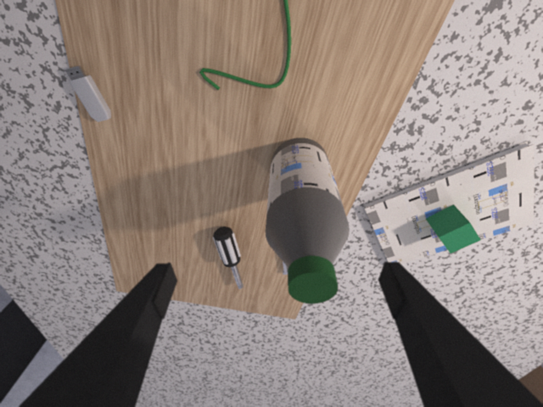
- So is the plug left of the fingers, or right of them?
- left
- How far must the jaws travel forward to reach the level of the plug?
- roughly 183 millimeters
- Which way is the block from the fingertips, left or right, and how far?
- 193 millimeters to the right
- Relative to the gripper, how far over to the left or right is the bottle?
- 20 millimeters to the right
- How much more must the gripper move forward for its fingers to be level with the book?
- roughly 171 millimeters
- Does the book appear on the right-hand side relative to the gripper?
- yes
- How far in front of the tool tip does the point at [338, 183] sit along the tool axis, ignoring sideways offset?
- roughly 182 millimeters
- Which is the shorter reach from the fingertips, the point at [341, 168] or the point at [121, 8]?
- the point at [341, 168]
